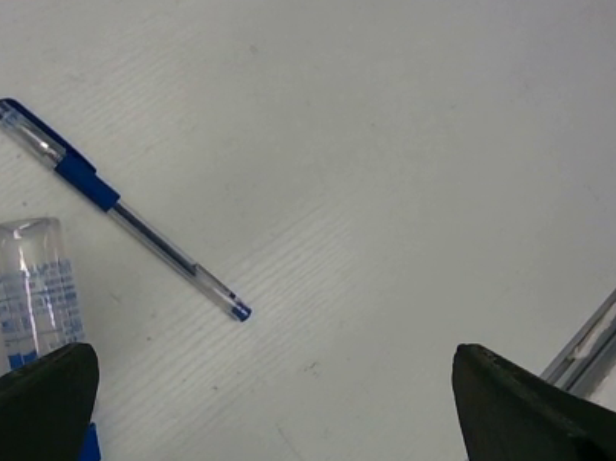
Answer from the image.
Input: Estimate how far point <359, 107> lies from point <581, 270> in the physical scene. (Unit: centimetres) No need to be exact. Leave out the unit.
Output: 20
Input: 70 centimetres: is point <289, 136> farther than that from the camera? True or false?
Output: false
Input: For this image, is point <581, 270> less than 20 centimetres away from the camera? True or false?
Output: false
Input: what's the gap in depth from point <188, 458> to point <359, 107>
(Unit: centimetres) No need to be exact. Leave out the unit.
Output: 6
